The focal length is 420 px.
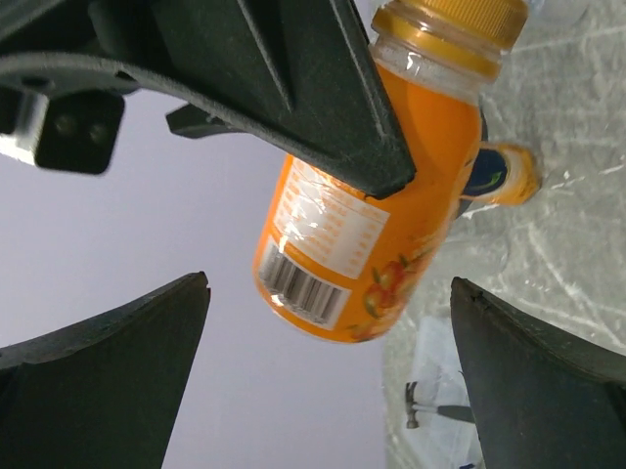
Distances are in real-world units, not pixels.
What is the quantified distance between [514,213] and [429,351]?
0.750 feet

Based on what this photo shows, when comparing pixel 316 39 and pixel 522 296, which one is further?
pixel 522 296

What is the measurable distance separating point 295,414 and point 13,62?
741 mm

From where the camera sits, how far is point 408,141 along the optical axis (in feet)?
0.39

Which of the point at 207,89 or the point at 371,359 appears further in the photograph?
the point at 371,359

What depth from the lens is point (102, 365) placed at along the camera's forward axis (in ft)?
0.29

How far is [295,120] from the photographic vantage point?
0.12 metres

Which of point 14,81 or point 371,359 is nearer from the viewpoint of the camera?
point 14,81

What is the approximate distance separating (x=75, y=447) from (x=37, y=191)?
734 millimetres

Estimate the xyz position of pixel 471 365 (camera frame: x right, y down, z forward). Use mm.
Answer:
(47, 39, 121)

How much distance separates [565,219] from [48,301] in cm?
73.3

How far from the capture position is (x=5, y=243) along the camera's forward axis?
673 mm

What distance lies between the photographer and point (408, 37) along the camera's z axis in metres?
0.11

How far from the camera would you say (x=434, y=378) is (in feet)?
1.88

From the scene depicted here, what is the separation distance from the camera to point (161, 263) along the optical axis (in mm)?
735

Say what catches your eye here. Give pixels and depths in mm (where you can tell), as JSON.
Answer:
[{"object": "orange cap", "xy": [449, 15]}, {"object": "stubby orange bottle", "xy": [361, 215], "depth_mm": 126}]

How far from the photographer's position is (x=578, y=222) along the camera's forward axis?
0.41 m

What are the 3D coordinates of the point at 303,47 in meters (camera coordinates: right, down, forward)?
(-0.002, -0.050, 0.112)
